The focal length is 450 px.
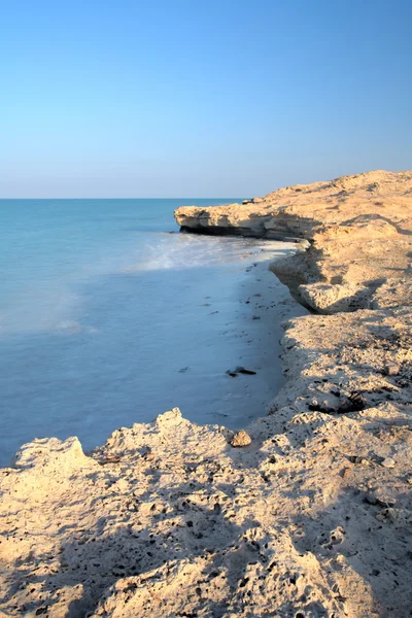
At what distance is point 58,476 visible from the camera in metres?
2.39

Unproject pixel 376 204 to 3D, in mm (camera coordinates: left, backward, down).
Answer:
(-5136, -13648, -3150)

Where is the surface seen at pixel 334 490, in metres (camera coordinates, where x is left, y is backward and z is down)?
(-0.66, -2.32, 0.93)

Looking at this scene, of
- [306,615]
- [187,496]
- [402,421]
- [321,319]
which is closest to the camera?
[306,615]

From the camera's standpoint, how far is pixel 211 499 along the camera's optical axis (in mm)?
2268

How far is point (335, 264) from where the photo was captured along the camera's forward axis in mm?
6855

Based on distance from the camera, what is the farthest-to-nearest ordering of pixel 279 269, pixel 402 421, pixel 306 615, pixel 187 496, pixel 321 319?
pixel 279 269 > pixel 321 319 > pixel 402 421 > pixel 187 496 > pixel 306 615

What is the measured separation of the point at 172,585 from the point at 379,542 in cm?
95

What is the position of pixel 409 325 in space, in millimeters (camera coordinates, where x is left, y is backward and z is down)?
(-1963, -4371, 164)

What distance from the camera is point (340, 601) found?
1.67 m

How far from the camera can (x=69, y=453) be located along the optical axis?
2.51m

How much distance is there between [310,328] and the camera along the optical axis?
4.80m

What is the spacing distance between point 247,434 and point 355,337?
183cm

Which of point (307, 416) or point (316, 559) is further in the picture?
point (307, 416)

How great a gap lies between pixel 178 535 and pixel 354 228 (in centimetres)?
757

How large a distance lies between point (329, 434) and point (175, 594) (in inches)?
56.5

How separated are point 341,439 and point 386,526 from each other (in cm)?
68

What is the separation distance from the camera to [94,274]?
47.9ft

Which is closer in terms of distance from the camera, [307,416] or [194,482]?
[194,482]

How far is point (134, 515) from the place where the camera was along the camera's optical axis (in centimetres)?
215

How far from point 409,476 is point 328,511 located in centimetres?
51

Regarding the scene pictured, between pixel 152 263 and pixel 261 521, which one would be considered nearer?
pixel 261 521

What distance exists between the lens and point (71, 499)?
2266 millimetres
